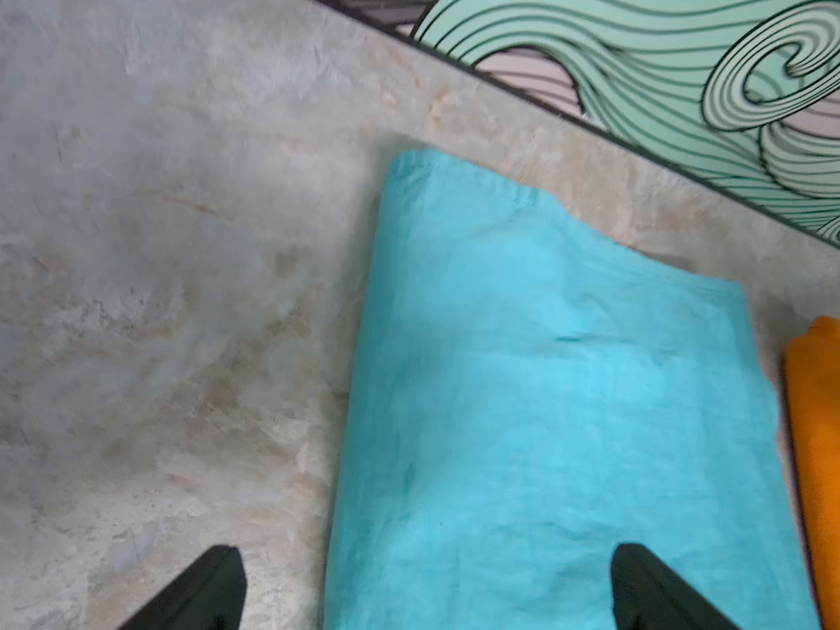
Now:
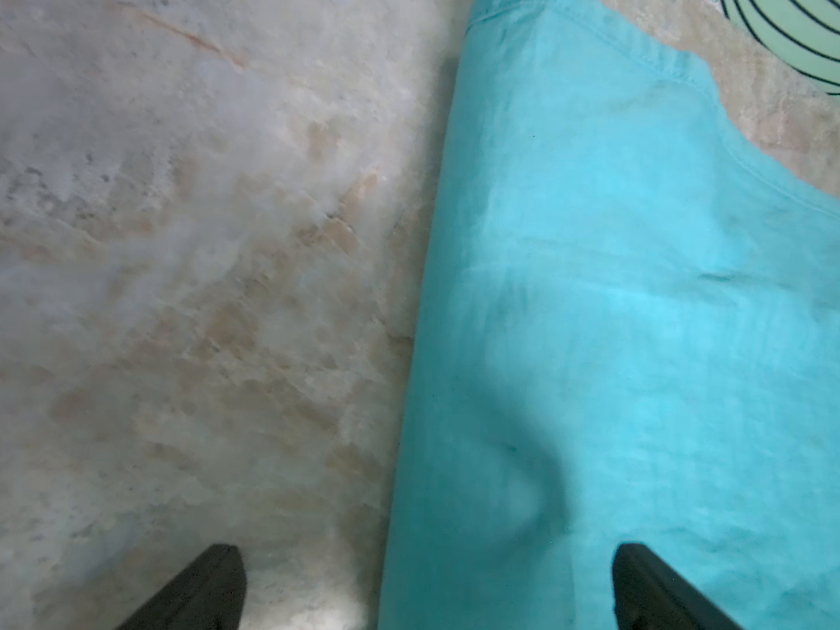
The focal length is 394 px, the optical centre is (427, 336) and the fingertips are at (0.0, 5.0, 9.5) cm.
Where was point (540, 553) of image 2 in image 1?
[434, 542]
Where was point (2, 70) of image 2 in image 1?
[81, 242]
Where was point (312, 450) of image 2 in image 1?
[278, 476]
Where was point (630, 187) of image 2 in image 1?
[494, 283]
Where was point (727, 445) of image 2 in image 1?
[589, 461]
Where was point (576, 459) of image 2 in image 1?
[460, 473]
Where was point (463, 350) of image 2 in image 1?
[378, 402]
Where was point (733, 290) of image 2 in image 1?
[582, 348]
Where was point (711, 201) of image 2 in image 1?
[562, 286]
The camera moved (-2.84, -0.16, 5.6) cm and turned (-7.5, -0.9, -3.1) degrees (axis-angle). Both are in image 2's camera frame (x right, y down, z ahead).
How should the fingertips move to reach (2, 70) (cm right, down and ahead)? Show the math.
Match in image 1: (81, 242)
Lens distortion: small
With the camera's turn undone = (81, 242) rotated by (7.5, 0.9, 3.1) degrees = (84, 168)
Parallax in y = 168 - 70 = 98 px
Pixels from centre = 168 - 336 = -168 px
Depth = (focal length * move down - pixels from centre * move ahead) / parallax = (394 * (-0.16) - (-168) * 5.6) / 98 = (-63.04 - (-940.8)) / 98 = 877.76 / 98 = 9.0 cm
Right of the camera ≈ -9.7 cm
Down from the camera ≈ -5.7 cm
From the fingertips = (right, down, depth) - fingertips = (-9.7, -5.7, 9.0) - (0.0, 5.0, 9.5) = (-9.7, -10.7, -0.5) cm
Between the fingers? no
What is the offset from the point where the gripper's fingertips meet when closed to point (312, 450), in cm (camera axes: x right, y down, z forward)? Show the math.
Match in image 1: (278, 476)
Lens distortion: small, but non-square pixels can throw off triangulation
Depth ≈ 11.3 cm
Right of the camera ≈ -3.3 cm
Down from the camera ≈ 3.0 cm
From the fingertips = (right, down, depth) - fingertips = (-3.3, 3.0, 11.3) - (0.0, 5.0, 9.5) = (-3.3, -2.0, 1.8) cm
Between the fingers? no
